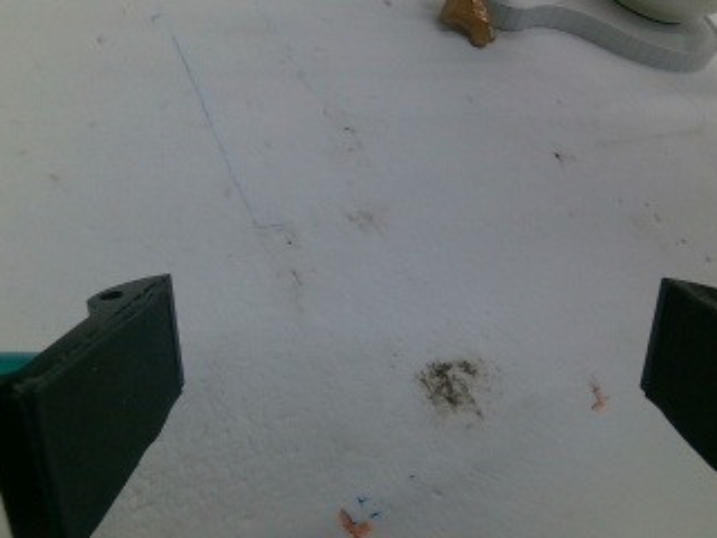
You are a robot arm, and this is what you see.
<question>Which has the larger depth value, the spot at column 413, row 234 or the spot at column 328, row 328?</question>
<answer>the spot at column 413, row 234</answer>
<question>Calculate the distance from the spot at column 413, row 234 to the dark stain @ column 449, row 382. [inches]</question>
<answer>2.5 inches</answer>
<question>Is the spot at column 592, row 232 at a shallower depth than the spot at column 364, row 218? (yes/no)</question>
<answer>no</answer>
<question>How far into the scene is the dark stain @ column 449, row 382, counting from the camera? [inches]</question>
<answer>6.3 inches</answer>
<question>Say how far the spot at column 554, row 489 is from the spot at column 364, row 218. [inches]</question>
<answer>4.6 inches</answer>
